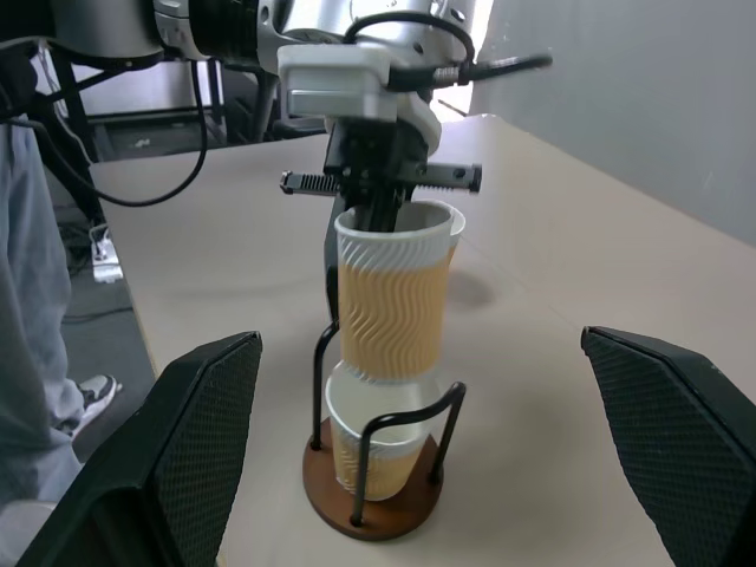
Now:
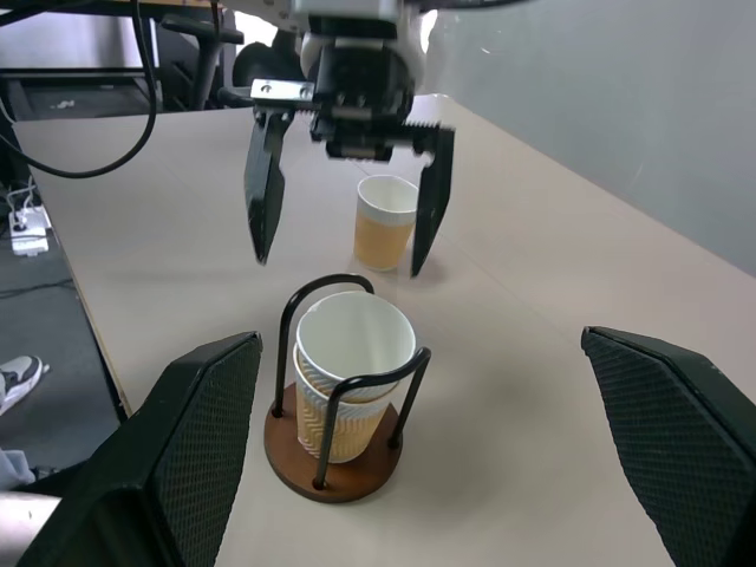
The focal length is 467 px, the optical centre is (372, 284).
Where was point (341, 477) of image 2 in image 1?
[379, 515]
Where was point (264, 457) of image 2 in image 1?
[302, 492]
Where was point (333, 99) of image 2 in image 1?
moved
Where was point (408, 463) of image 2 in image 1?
[449, 502]
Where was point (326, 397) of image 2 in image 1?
[358, 435]
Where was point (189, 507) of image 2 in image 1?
on the gripper
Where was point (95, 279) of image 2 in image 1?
[151, 310]
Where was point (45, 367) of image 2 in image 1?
[118, 386]
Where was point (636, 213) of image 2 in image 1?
[706, 230]
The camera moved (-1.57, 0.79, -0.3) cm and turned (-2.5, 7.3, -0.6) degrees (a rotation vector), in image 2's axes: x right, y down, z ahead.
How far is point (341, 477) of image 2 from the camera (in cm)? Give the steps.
Same point in image 1: (379, 515)
Lens distortion: small
With the camera's turn undone = (379, 515) rotated by (2.5, -7.3, 0.6) degrees = (317, 491)
Parallax in x = 317 - 341 = -24 px
Pixels from centre = 317 - 372 = -55 px
Depth = (focal length × move right - pixels from centre × move ahead) / parallax = (467 × (-1.57) - (-55) × (-0.3)) / (-24) = (-733.19 - 16.5) / (-24) = -749.69 / (-24) = 31.2 cm
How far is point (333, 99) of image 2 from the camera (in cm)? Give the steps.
Same point in image 1: it moved, so can't triangulate
Depth by eye ≈ 21.7 cm
